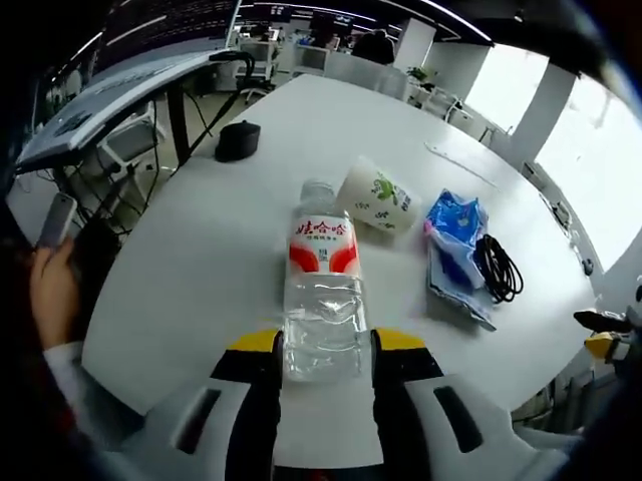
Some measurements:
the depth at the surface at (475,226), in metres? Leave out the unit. 0.226
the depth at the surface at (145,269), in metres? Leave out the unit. 0.142
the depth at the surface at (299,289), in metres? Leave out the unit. 0.127
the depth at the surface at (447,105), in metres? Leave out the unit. 2.466
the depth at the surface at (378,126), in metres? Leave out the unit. 0.467
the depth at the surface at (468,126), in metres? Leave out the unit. 2.560
